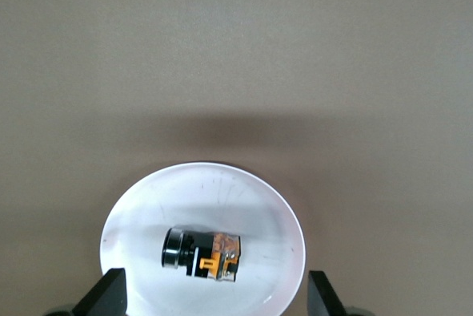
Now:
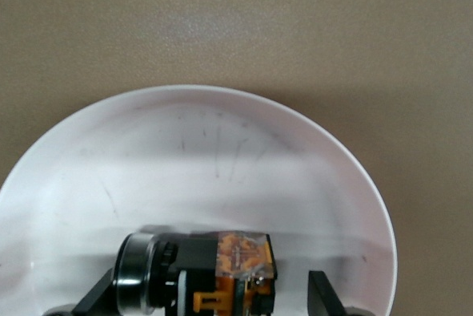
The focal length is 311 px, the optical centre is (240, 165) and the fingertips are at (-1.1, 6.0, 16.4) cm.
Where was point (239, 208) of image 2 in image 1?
[227, 219]
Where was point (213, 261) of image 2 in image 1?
[211, 244]
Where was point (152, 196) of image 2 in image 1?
[183, 210]
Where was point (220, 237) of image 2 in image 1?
[215, 235]
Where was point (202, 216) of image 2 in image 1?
[207, 222]
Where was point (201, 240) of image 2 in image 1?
[205, 235]
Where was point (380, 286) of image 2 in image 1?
[298, 263]
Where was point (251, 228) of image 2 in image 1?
[232, 230]
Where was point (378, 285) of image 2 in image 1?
[298, 263]
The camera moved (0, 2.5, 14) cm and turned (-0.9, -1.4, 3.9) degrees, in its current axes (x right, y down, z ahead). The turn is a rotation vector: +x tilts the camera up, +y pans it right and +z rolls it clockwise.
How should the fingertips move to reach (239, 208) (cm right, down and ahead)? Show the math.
In image 1: (227, 219)
Lens distortion: small
Without the rotation = (227, 219) rotated by (0.9, 1.4, -3.9) degrees = (238, 214)
Shift in y = 214 - 208 = 6 px, too small to triangulate
Depth by eye ≈ 15.0 cm
Right of the camera = (x - centre x) · depth / focal length = (239 - 240) · 15.0 / 311 = 0.0 cm
Down from the camera = (y - centre y) · depth / focal length = (208 - 165) · 15.0 / 311 = 2.1 cm
From the fingertips = (right, down, depth) - fingertips = (0.0, 2.1, 15.0) - (-1.1, 6.0, 16.4) = (1.1, -3.9, -1.4) cm
Between the fingers? no
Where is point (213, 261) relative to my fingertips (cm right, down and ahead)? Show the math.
In image 1: (211, 244)
Lens distortion: small
Without the rotation = (211, 244) rotated by (0.9, 1.4, -3.9) degrees = (224, 240)
Shift in y = 240 - 261 = -21 px
Pixels from centre = 240 - 165 = 75 px
Depth = (focal length · move down - pixels from centre · move ahead) / shift = (311 · 2.5 - 75 · 14) / (-21) = (777.5 - 1050) / (-21) = -272.5 / (-21) = 13.0 cm
Right of the camera = (x - centre x) · depth / focal length = (213 - 240) · 13.0 / 311 = -1.1 cm
Down from the camera = (y - centre y) · depth / focal length = (261 - 165) · 13.0 / 311 = 4.0 cm
From the fingertips = (right, down, depth) - fingertips = (-1.1, 4.0, 13.0) - (-1.1, 6.0, 16.4) = (0.0, -2.0, -3.4) cm
Between the fingers? no
